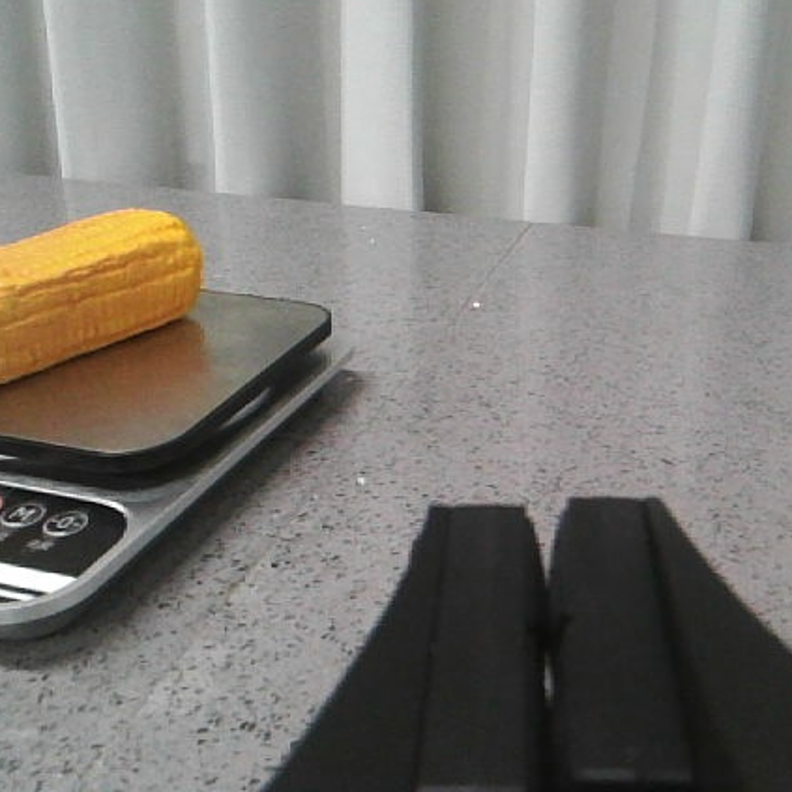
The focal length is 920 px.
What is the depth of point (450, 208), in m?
0.743
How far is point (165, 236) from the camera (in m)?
0.363
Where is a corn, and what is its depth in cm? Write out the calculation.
Position in the image: (32, 304)
Endpoints: (39, 234), (76, 354)
Size in pixels = √((76 - 39)² + (354 - 234)²) = 126 px
Real size ≈ 4.6 cm
Distance = focal length × real size / size in pixels = 920 × 4.6 / 126 = 33.6 cm
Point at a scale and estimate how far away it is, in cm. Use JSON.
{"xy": [66, 465], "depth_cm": 28.5}
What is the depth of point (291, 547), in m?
0.297
